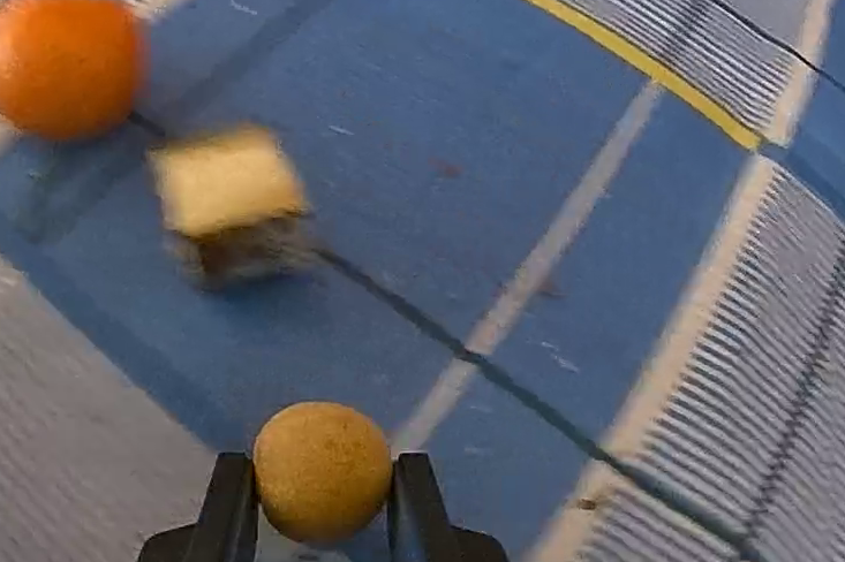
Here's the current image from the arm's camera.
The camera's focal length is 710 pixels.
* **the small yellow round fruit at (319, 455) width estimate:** 2.2 cm.
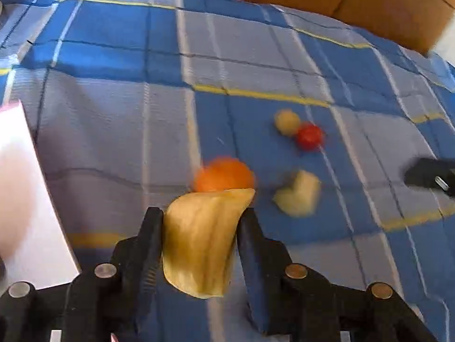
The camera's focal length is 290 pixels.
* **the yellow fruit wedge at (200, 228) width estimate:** 2.8 cm.
